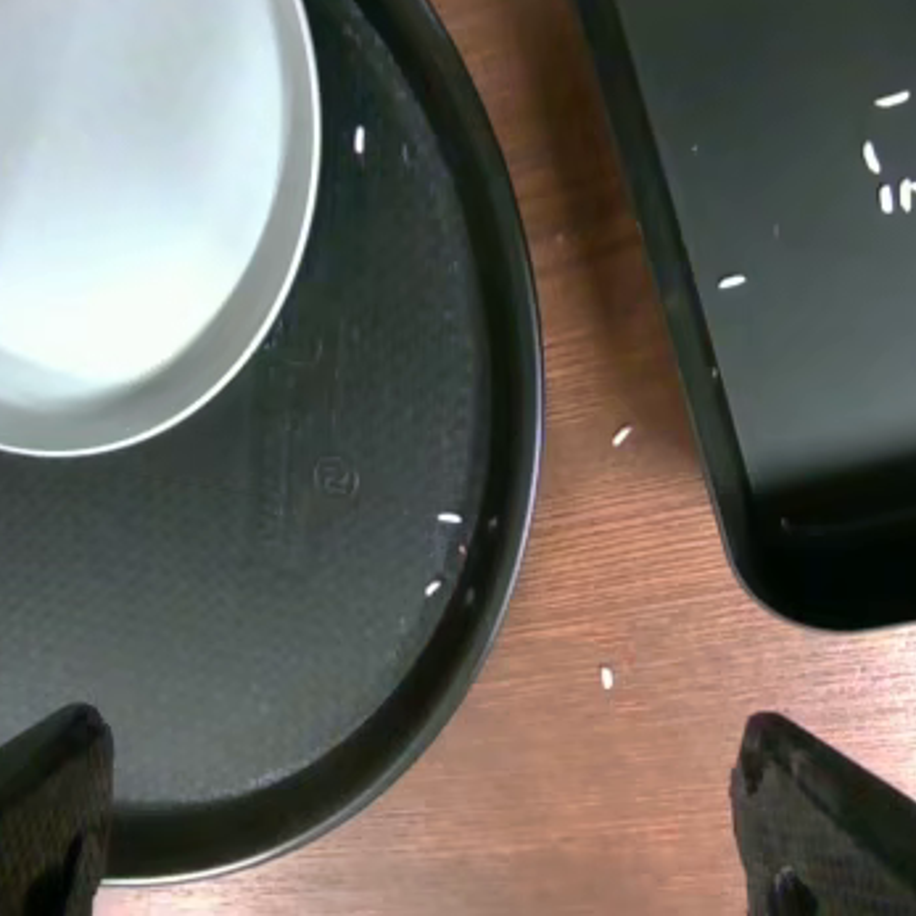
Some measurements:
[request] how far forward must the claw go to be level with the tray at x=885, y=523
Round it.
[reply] 5 inches.
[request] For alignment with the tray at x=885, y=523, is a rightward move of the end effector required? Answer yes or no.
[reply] Yes.
